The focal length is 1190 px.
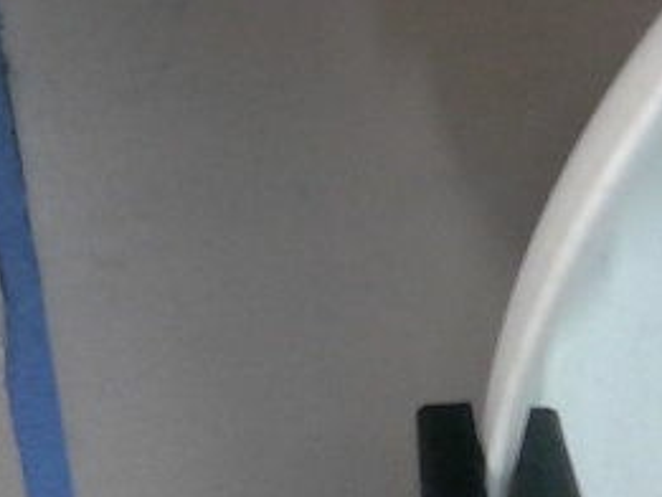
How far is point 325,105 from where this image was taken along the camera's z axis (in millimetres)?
232

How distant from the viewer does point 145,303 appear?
24.9 centimetres

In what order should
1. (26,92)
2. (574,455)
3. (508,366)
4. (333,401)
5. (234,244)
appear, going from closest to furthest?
(508,366), (574,455), (26,92), (234,244), (333,401)

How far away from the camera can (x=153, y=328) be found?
0.253 meters

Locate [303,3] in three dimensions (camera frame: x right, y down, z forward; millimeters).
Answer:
(-5, -46, 220)

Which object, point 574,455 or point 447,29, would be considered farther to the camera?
point 447,29

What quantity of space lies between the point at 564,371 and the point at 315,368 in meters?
0.111

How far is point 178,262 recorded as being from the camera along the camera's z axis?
24.5cm

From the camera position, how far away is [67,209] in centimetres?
23.4

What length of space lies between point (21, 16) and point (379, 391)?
117 mm

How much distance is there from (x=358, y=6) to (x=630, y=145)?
110 millimetres

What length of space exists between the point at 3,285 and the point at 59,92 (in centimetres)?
4.4

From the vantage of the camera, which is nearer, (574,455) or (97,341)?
(574,455)

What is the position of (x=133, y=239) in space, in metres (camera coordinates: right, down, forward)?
(-0.039, -0.002, 0.240)

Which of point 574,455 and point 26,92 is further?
point 26,92

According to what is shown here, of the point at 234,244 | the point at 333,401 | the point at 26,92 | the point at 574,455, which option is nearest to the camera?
the point at 574,455

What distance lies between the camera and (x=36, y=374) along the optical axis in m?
0.254

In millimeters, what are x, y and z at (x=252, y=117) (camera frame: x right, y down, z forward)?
(-15, -25, 230)

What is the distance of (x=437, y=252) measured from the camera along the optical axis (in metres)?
0.256

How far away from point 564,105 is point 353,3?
0.051 m

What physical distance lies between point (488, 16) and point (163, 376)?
0.340 feet

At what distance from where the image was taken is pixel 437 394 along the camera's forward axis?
0.915ft

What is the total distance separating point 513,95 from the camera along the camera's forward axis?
0.239 meters
